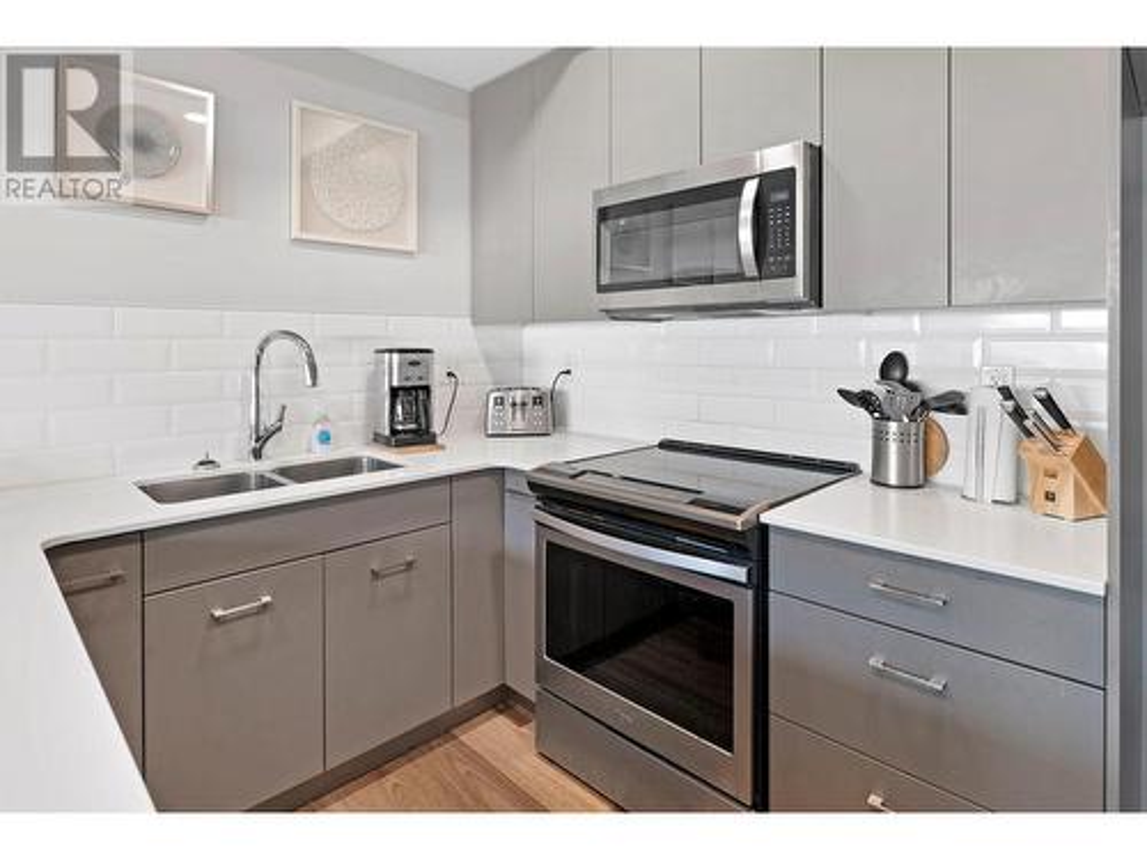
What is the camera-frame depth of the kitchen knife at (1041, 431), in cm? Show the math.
Opposite edges: (1027, 414), (1060, 448)
Real span across the view ≈ 10.3 cm
Apparent span = √((1060 − 1027)² + (448 − 414)²) = 47 px
Focal length ≈ 650 px
Depth = focal length × real span ÷ apparent span = 650 × 10.3 ÷ 47 = 142.4 cm
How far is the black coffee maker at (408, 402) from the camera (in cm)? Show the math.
Opposite edges: (404, 347), (404, 446)
Real span across the view ≈ 36.0 cm
Apparent span = 446 − 347 = 99 px
Depth = focal length × real span ÷ apparent span = 650 × 36.0 ÷ 99 = 236.4 cm
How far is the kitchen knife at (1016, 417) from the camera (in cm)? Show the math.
Opposite edges: (1006, 400), (1033, 438)
Real span across the view ≈ 10.2 cm
Apparent span = √((1033 − 1006)² + (438 − 400)²) = 47 px
Depth = focal length × real span ÷ apparent span = 650 × 10.2 ÷ 47 = 141.1 cm
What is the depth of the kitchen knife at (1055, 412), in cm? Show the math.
Opposite edges: (1035, 387), (1071, 432)
Real span across the view ≈ 12.6 cm
Apparent span = √((1071 − 1035)² + (432 − 387)²) = 58 px
Depth = focal length × real span ÷ apparent span = 650 × 12.6 ÷ 58 = 141.2 cm
